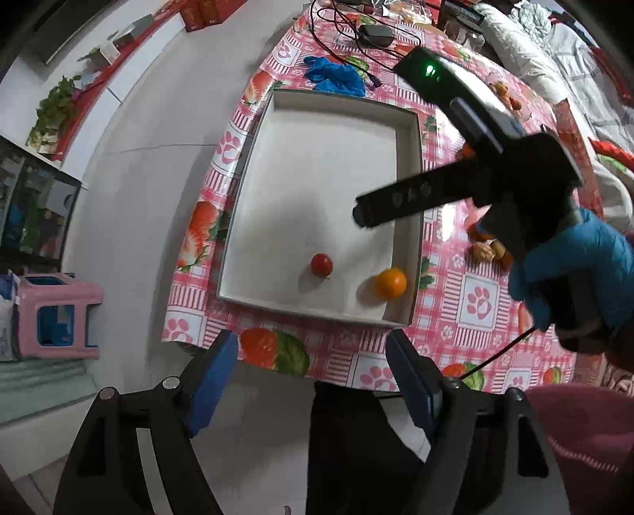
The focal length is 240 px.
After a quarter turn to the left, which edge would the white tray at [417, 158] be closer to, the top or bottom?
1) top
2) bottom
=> 1)
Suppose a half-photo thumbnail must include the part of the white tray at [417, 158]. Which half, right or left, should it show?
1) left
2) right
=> 2)
